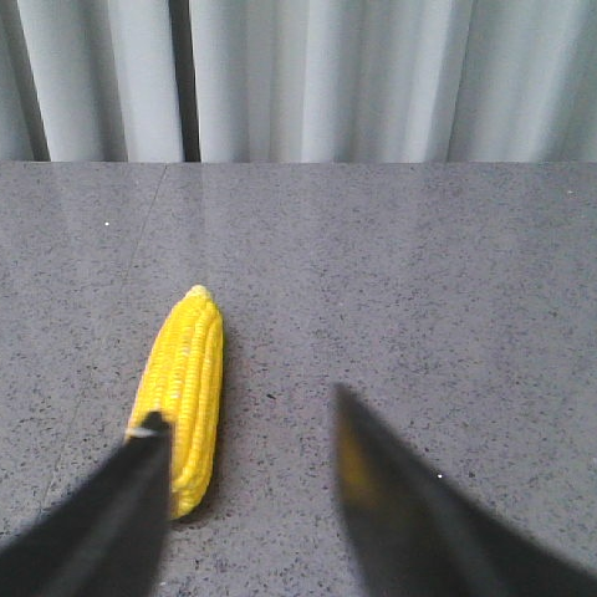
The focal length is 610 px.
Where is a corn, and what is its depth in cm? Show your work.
Position in the image: (182, 378)
Edge pixels: (137, 396), (218, 405)
Apparent size = sqrt((218 - 137)^2 + (405 - 396)^2) = 81 px
Real size: about 4.6 cm
Depth = focal length * real size / apparent size = 610 * 4.6 / 81 = 34.6 cm
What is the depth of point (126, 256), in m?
0.538
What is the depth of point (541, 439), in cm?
36.5
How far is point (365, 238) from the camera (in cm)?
55.6
